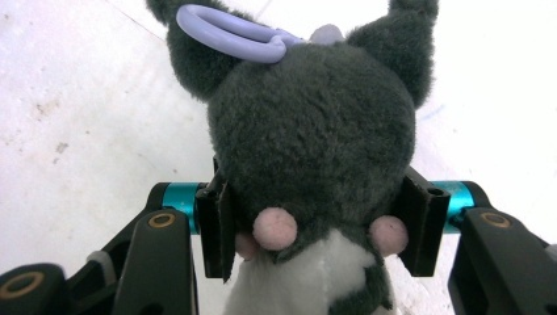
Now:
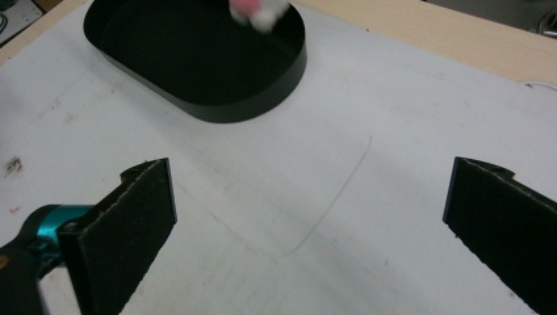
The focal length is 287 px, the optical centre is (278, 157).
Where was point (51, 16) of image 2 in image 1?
out of view
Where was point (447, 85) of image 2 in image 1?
out of view
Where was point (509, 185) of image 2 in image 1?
on the gripper
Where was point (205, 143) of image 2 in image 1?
out of view
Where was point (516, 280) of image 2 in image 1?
on the gripper
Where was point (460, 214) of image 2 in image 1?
on the gripper
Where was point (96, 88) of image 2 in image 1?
out of view
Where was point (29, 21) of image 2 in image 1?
out of view
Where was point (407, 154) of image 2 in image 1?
out of view
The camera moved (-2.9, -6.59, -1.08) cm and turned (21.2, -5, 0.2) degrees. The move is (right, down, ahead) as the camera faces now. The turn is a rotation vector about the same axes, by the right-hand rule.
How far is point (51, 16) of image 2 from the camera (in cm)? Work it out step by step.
Same point in image 1: out of view, so can't triangulate
Depth ≈ 45.2 cm
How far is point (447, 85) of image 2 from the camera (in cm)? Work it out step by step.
Same point in image 1: out of view, so can't triangulate
Depth ≈ 25.0 cm
